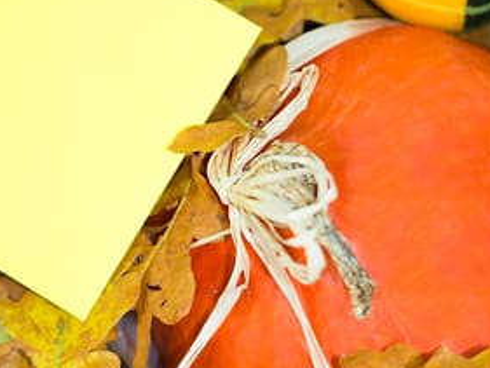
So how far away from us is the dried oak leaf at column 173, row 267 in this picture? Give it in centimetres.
The camera is 73.9 cm from the dried oak leaf at column 173, row 267.

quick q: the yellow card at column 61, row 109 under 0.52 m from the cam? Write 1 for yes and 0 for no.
0

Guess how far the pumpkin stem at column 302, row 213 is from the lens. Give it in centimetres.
About 68.3 cm.

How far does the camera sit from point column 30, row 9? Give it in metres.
0.743 m or so.

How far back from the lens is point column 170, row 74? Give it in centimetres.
It's roughly 74.0 cm from the lens.

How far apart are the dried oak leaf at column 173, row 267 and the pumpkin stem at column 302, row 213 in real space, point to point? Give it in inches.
3.2 in or so.

